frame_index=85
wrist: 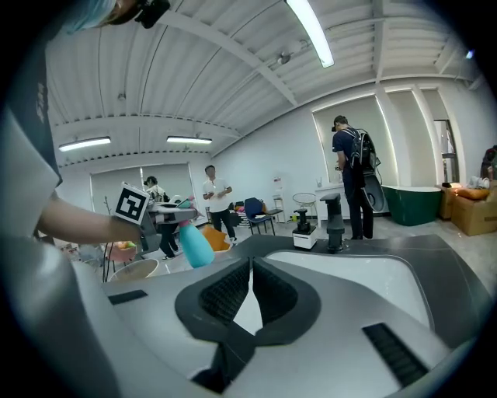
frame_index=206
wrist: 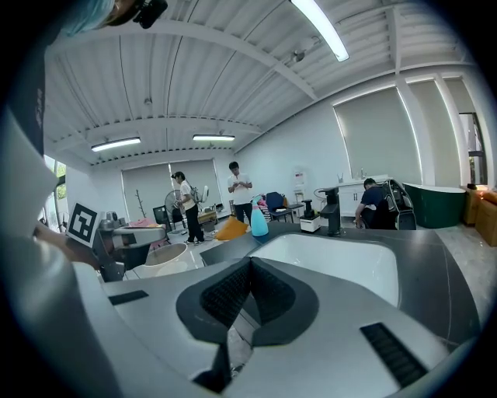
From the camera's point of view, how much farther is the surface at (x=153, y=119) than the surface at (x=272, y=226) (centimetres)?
approximately 110 centimetres
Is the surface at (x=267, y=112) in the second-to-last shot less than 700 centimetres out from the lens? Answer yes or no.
yes
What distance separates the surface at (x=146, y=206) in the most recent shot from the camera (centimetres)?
approximately 324 centimetres
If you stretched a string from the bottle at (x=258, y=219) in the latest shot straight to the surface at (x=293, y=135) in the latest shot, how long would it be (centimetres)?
approximately 315 centimetres
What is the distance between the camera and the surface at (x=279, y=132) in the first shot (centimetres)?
approximately 280 centimetres
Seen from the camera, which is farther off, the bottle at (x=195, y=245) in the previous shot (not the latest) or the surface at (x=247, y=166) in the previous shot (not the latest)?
the surface at (x=247, y=166) in the previous shot (not the latest)
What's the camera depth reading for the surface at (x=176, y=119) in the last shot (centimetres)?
approximately 209 centimetres
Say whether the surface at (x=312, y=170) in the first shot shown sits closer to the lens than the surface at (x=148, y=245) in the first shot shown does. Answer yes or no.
no
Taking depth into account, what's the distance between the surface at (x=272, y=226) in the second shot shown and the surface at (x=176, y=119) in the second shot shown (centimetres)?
approximately 300 centimetres
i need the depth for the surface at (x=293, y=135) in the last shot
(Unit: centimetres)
approximately 288 centimetres
